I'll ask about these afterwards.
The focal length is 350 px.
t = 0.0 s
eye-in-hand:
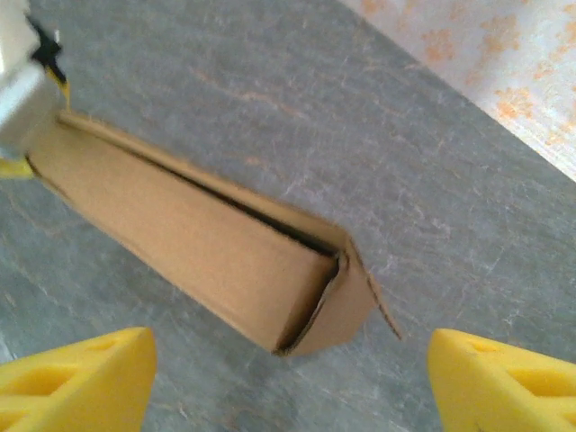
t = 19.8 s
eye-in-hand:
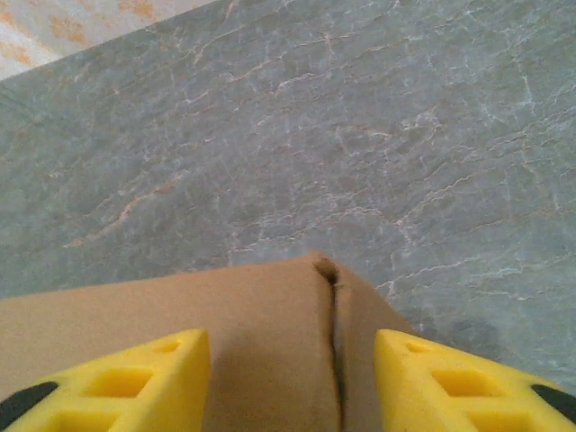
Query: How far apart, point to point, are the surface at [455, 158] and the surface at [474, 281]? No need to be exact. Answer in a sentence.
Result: The Euclidean distance from the surface at [455, 158] to the surface at [474, 281] measures 0.09 meters.
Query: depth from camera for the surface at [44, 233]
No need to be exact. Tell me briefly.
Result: The surface at [44, 233] sits 0.44 meters from the camera.
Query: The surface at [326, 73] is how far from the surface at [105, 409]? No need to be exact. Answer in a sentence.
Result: Measured in 3D, the distance from the surface at [105, 409] to the surface at [326, 73] is 0.32 meters.
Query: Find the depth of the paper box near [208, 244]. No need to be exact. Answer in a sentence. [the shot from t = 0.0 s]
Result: The range from the camera to the paper box near [208, 244] is 0.18 meters.
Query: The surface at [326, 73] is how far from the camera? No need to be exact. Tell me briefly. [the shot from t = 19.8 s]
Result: The surface at [326, 73] is at a depth of 0.32 meters.
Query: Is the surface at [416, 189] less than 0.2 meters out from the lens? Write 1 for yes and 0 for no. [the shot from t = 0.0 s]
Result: 0
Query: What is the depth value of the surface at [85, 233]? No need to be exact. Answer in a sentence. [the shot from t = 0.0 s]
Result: From the lens, the surface at [85, 233] is about 0.38 meters away.
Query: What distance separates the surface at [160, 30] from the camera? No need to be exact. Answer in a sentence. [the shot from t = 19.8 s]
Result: The surface at [160, 30] has a depth from the camera of 0.47 meters.
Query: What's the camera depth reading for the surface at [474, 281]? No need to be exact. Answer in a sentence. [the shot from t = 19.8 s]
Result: From the lens, the surface at [474, 281] is about 0.22 meters away.
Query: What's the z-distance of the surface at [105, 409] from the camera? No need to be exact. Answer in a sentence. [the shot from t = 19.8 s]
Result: The picture puts the surface at [105, 409] at a depth of 0.06 meters.
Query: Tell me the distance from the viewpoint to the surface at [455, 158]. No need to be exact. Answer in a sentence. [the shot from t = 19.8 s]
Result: The estimated depth of the surface at [455, 158] from the camera is 0.25 meters.
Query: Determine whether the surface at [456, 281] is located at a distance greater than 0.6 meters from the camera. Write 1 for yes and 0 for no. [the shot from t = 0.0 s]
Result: 0
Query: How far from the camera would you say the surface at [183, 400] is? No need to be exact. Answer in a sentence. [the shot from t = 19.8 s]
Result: By my estimate, the surface at [183, 400] is 0.07 meters from the camera.
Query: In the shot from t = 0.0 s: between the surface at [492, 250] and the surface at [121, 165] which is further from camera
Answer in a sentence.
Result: When the surface at [492, 250] and the surface at [121, 165] are compared by camera distance, the farther is the surface at [492, 250].
